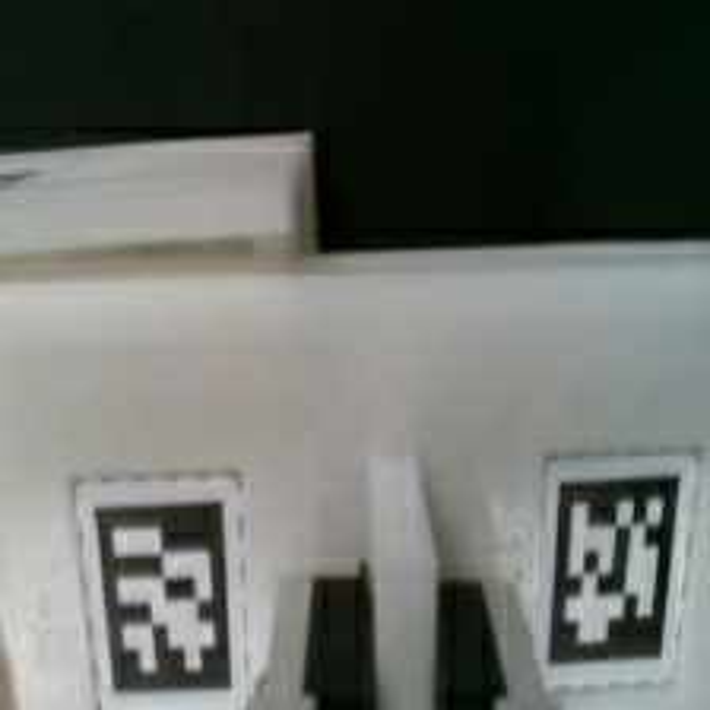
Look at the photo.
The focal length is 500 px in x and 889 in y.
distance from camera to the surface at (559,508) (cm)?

10.8 cm

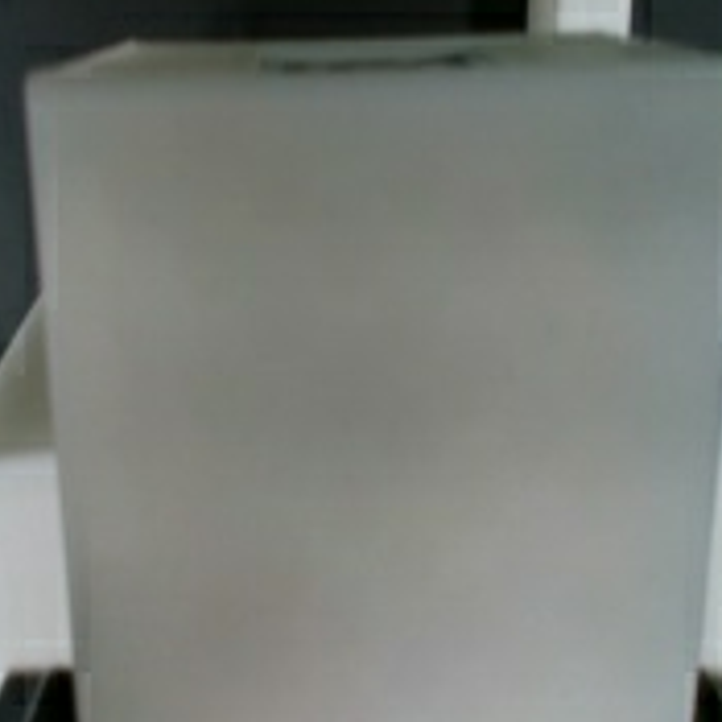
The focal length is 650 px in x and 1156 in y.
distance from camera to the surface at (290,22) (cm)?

21.0 cm

